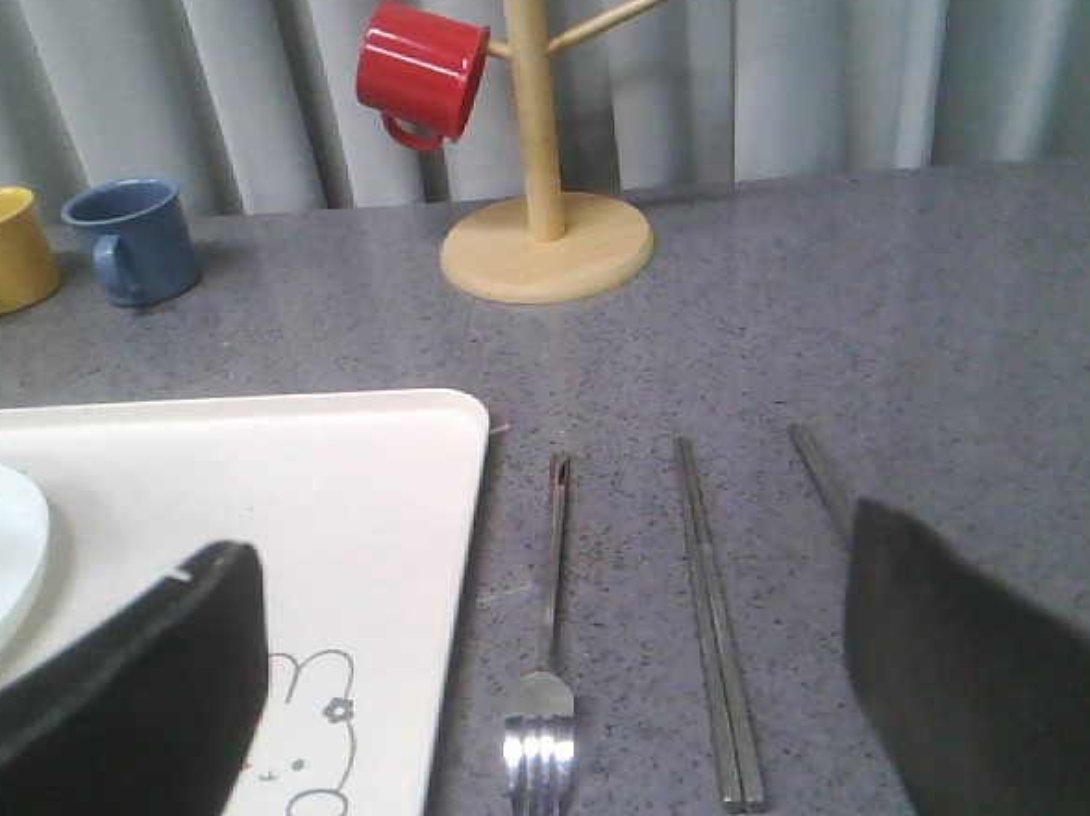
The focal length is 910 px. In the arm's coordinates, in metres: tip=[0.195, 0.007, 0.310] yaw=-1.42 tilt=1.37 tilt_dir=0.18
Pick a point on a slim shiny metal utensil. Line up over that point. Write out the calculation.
Slim shiny metal utensil: pixel (741, 779)
Going straight down, the gripper lands: below the picture
Error right in the picture ≈ 0.033 m
Error up in the picture ≈ 0.102 m
Picture right, in the arm's axes = (cos(yaw), sin(yaw)) = (cos(-1.42), sin(-1.42)) = (0.150, -0.989)
Picture up, in the arm's axes = (-sin(yaw), cos(yaw)) = (0.989, 0.150)
Move = error right × picture right + error up × picture up = 0.033 × (0.150, -0.989) + 0.102 × (0.989, 0.150) = (0.106, -0.017) m
Goal = tip + move = (0.195, 0.007) + (0.106, -0.017) = (0.301, -0.010) m
Distance to move = √(0.106² + (-0.017)²) = 0.107 m
Already lined up (within 0.02 m)? 0.107 ≥ 0.02, so no
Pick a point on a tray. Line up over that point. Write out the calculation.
Tray: pixel (350, 491)
Going straight down, the gripper lands: below the picture
Error right in the picture ≈ -0.127 m
Error up in the picture ≈ 0.258 m
Picture right, in the arm's axes = (cos(yaw), sin(yaw)) = (cos(-1.42), sin(-1.42)) = (0.150, -0.989)
Picture up, in the arm's axes = (-sin(yaw), cos(yaw)) = (0.989, 0.150)
Move = error right × picture right + error up × picture up = -0.127 × (0.150, -0.989) + 0.258 × (0.989, 0.150) = (0.236, 0.164) m
Goal = tip + move = (0.195, 0.007) + (0.236, 0.164) = (0.431, 0.171) m
Distance to move = √(0.236² + 0.164²) = 0.287 m
Already lined up (within 0.02 m)? 0.287 ≥ 0.02, so no
